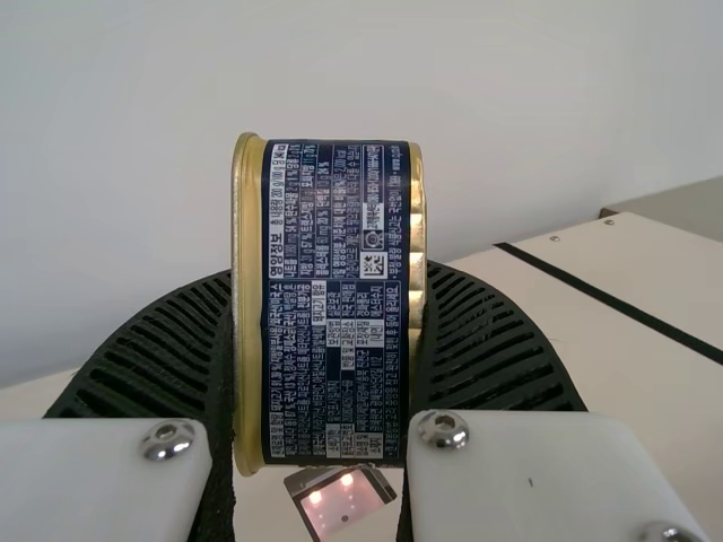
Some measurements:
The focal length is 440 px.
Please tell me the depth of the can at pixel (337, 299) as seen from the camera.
4.0 in

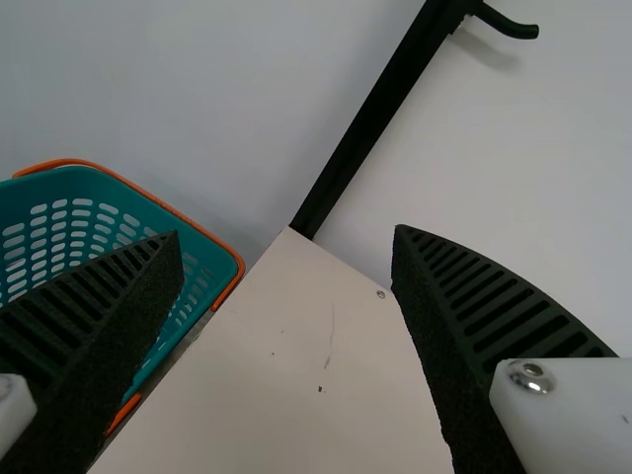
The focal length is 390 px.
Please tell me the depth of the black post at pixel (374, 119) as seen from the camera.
19.2 in

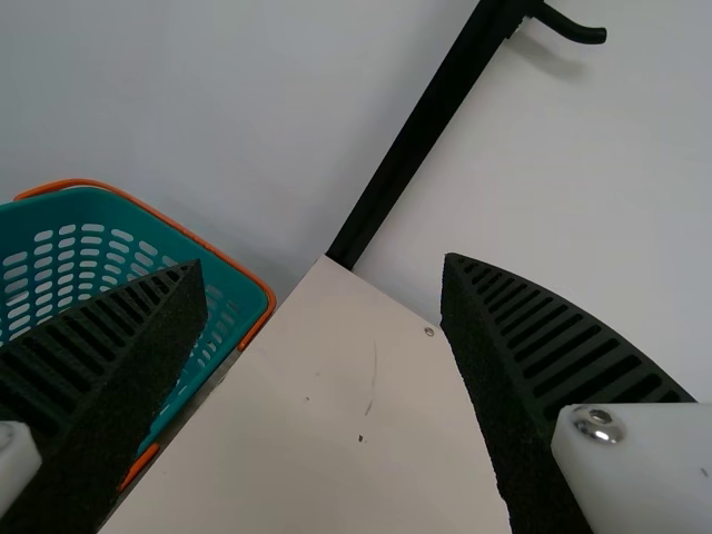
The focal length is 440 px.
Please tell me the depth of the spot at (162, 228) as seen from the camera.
22.0 in

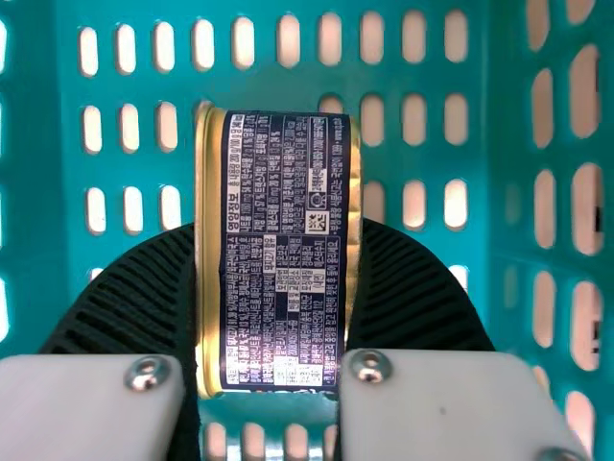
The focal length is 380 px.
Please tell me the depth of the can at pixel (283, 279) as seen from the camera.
4.2 in

